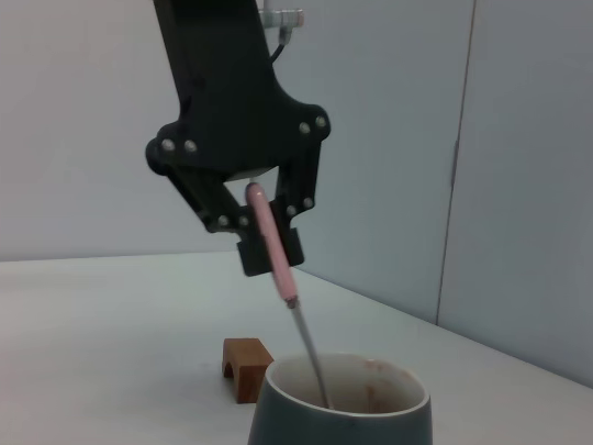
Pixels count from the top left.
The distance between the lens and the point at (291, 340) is 24.9 inches.
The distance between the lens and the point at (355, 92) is 32.5 inches.
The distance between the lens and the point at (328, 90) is 34.1 inches.
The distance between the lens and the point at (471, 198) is 27.1 inches.
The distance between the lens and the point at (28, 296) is 27.5 inches.
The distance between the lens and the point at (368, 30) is 31.7 inches.
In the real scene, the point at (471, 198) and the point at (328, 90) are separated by 10.6 inches, point to point.
